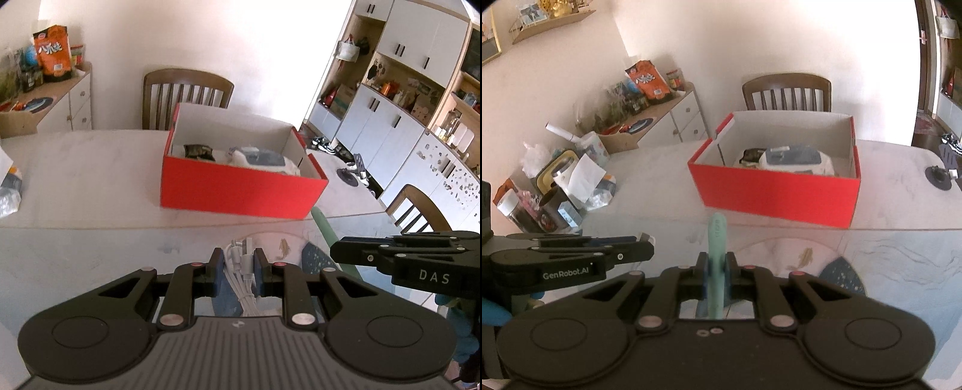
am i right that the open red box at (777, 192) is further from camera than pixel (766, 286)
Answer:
Yes.
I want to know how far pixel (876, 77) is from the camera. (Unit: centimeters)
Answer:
About 76.5 cm.
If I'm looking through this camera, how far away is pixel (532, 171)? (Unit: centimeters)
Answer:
About 53.8 cm.
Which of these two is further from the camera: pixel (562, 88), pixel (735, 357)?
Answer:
Pixel (562, 88).
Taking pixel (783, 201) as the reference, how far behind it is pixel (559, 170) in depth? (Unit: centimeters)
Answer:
About 18.5 cm.
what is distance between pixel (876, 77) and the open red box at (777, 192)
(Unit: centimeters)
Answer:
About 103.5 cm.
